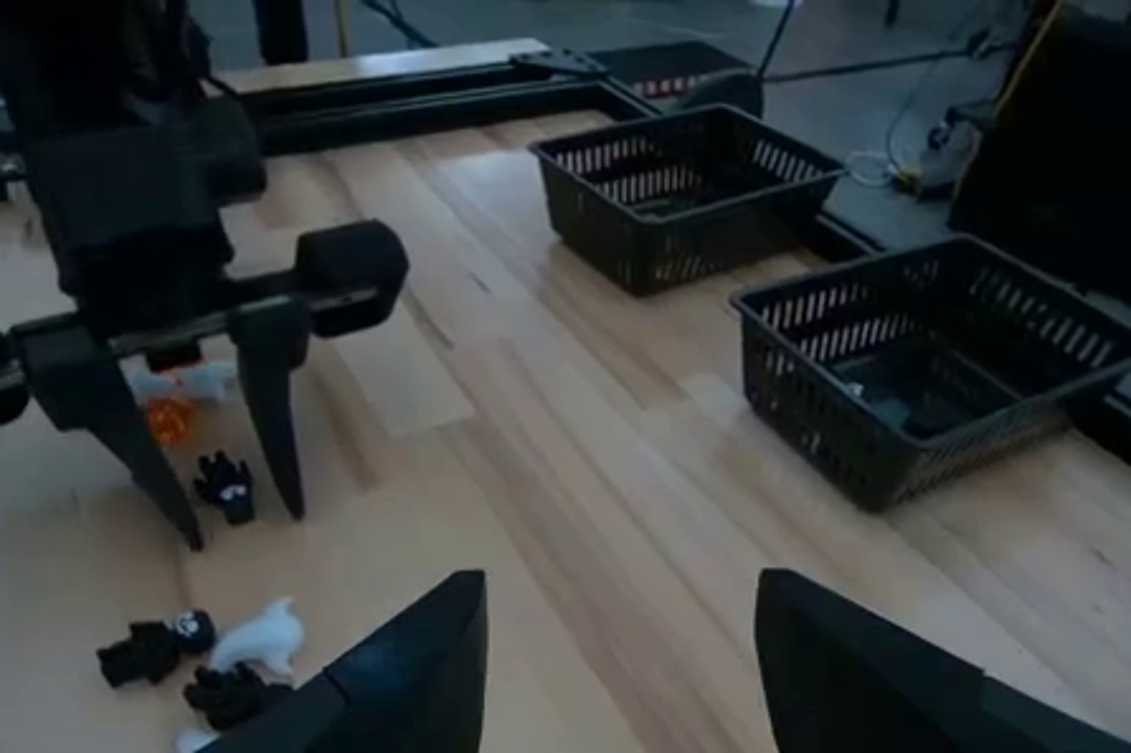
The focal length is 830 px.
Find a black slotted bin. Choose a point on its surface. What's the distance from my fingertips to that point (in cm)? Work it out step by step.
Where the fingertips would meet: pixel (624, 600), depth ~ 10.9 cm
Black slotted bin: pixel (926, 353), depth ~ 42.7 cm
Forward = object depth - fingertip depth = 42.7 - 10.9 = 31.8 cm
Right of the fingertips ~ 18.8 cm
Down from the fingertips ~ -7.3 cm
Total distance = sqrt(forward**2 + right**2 + down**2) = sqrt(31.8**2 + 18.8**2 + (-7.3)**2) = 37.7 cm
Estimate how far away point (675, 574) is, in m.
0.31
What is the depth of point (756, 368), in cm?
36.5
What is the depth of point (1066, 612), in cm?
30.8
